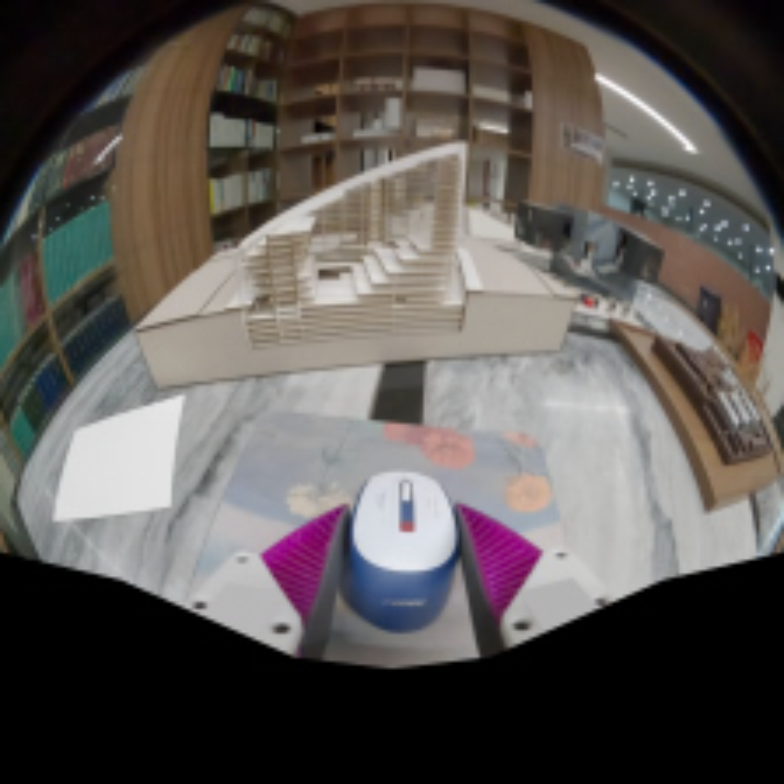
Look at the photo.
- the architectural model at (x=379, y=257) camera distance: 32.3 cm
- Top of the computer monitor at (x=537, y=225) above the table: 18.6 cm
